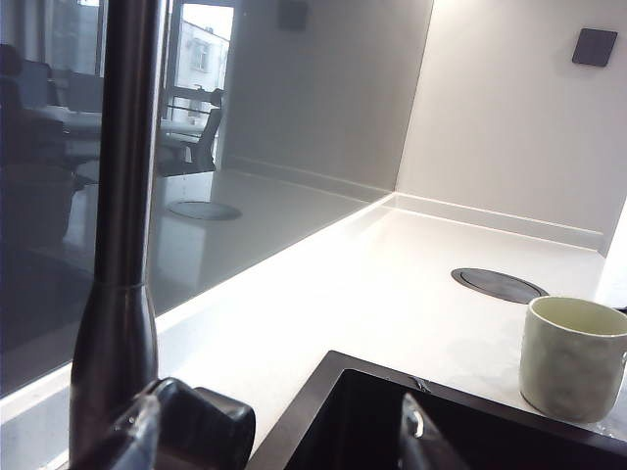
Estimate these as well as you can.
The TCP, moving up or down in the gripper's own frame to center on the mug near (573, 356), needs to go 0.208 m down.
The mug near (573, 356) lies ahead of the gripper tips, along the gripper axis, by 0.234 m.
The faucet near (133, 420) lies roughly 0.028 m from the fingertips.
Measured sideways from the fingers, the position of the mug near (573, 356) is 0.231 m right.
